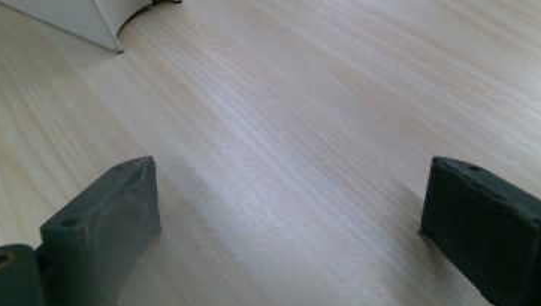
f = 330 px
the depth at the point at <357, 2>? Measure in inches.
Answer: about 6.1 in
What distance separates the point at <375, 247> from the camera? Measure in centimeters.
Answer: about 10.0 cm
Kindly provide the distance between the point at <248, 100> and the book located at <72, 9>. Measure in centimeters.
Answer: about 8.2 cm
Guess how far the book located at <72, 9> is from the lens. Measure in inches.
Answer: about 5.1 in
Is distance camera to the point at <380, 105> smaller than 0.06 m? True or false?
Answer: false
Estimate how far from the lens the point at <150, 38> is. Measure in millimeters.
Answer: about 141 mm
